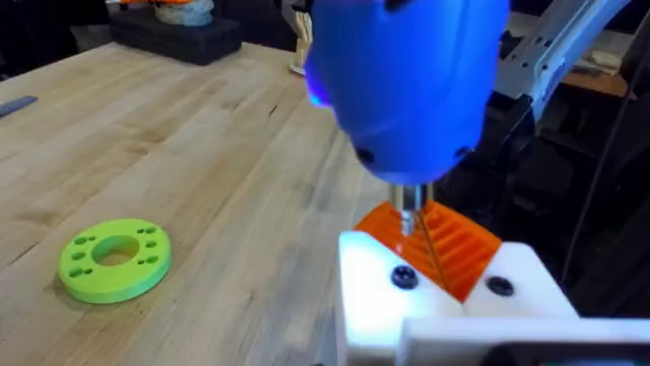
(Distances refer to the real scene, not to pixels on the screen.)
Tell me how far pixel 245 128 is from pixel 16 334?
14.90 inches

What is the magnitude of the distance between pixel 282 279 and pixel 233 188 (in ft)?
0.493

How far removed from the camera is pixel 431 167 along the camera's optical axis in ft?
0.313

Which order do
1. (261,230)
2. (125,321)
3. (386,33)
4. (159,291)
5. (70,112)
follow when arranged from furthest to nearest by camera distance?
(70,112)
(261,230)
(159,291)
(125,321)
(386,33)

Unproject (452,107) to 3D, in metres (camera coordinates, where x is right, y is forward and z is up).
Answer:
(0.030, 0.086, 0.019)

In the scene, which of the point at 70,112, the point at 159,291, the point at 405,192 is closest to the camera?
the point at 405,192

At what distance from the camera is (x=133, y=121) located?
1.799ft

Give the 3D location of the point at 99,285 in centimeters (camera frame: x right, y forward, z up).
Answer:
(-18.0, 29.9, -7.9)

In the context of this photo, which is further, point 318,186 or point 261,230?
point 318,186

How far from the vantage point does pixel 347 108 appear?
0.090 metres

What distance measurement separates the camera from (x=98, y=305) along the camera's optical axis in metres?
0.304

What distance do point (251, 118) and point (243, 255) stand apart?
303mm

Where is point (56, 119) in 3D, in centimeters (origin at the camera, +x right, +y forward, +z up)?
(-37.7, 52.5, 9.6)

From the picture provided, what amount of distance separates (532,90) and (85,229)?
0.522 m

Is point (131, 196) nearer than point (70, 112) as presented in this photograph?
Yes

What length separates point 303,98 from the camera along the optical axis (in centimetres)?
70.4

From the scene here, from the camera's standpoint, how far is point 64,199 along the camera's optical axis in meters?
0.397

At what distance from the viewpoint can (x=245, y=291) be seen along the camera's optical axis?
0.335m

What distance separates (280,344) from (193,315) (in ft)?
0.254

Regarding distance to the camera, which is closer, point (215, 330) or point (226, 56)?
point (215, 330)

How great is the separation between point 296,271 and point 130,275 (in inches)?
5.71

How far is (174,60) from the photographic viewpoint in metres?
0.767

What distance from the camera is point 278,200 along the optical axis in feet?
1.467
